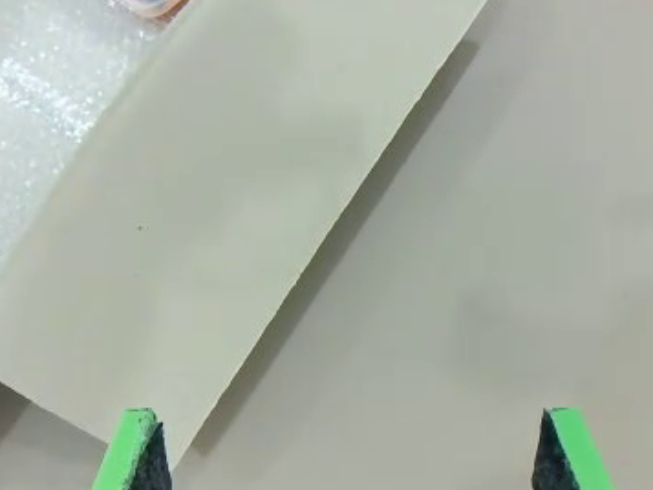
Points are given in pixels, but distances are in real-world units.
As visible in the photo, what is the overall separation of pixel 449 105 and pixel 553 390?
184mm

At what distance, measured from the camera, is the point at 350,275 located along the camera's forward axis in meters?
0.38

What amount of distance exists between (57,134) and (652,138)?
1.253ft

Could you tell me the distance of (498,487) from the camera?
35.1cm

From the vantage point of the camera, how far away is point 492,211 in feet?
1.26

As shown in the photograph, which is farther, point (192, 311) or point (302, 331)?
point (302, 331)

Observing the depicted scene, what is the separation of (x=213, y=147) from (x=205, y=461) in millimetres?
176

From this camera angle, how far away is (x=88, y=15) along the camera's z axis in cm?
41.1

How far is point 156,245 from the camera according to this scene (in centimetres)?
31.4

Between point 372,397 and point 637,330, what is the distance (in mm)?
165

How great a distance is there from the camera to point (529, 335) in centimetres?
36.7

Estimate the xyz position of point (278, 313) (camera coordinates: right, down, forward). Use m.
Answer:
(-0.027, 0.039, 0.376)

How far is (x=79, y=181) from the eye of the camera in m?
0.30

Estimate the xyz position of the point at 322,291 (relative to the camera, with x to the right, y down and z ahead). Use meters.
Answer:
(-0.002, 0.026, 0.377)

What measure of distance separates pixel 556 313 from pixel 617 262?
51mm

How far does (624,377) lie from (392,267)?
0.507ft

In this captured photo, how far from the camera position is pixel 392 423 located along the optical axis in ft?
1.19

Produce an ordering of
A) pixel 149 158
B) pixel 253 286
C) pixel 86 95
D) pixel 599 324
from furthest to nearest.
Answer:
pixel 86 95 → pixel 599 324 → pixel 253 286 → pixel 149 158

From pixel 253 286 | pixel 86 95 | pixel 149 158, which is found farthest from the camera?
pixel 86 95

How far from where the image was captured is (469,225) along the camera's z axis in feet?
1.25

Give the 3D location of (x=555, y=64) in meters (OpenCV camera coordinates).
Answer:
(0.147, -0.118, 0.402)

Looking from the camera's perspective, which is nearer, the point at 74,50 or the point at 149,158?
the point at 149,158
